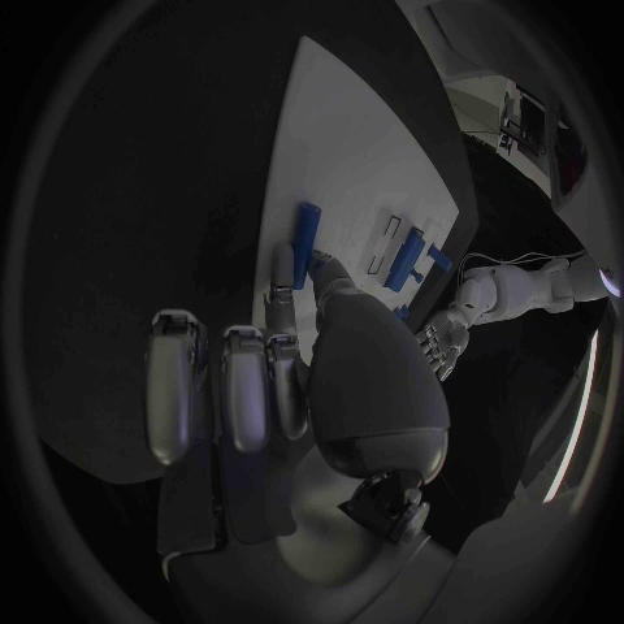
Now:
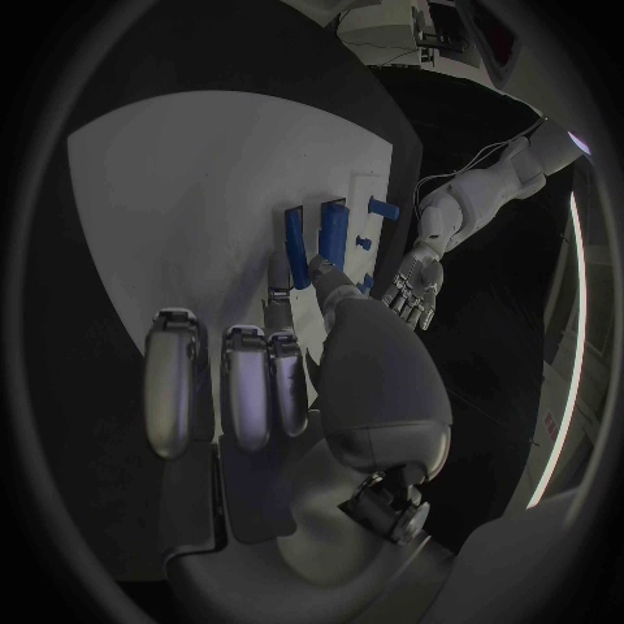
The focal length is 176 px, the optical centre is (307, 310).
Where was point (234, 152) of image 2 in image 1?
[381, 154]
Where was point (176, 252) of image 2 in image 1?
[324, 189]
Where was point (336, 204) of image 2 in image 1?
[418, 233]
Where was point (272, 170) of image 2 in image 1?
[392, 183]
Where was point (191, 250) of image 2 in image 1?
[332, 196]
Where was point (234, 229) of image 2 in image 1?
[359, 205]
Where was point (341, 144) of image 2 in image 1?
[431, 192]
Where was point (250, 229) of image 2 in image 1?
[365, 212]
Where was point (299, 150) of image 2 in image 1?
[410, 180]
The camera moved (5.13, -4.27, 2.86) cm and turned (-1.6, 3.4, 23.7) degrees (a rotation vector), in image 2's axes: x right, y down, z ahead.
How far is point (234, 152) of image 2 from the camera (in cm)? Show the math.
Match in image 1: (381, 154)
Lens distortion: too large to triangulate
Depth ≈ 8.5 cm
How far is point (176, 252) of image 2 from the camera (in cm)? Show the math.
Match in image 1: (324, 189)
Lens distortion: too large to triangulate
Depth ≈ 8.2 cm
